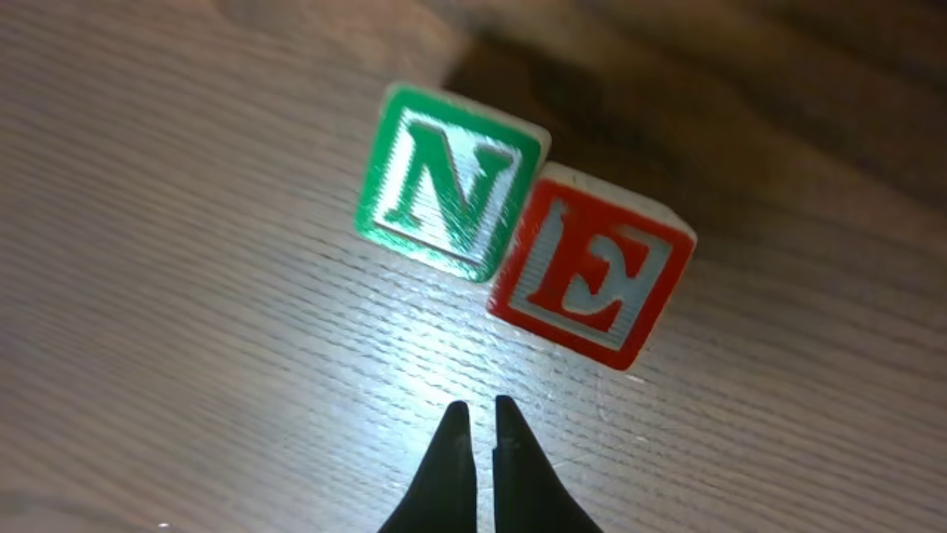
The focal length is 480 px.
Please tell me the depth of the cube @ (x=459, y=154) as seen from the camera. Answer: ~85 mm
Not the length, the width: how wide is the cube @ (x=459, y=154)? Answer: ~29 mm
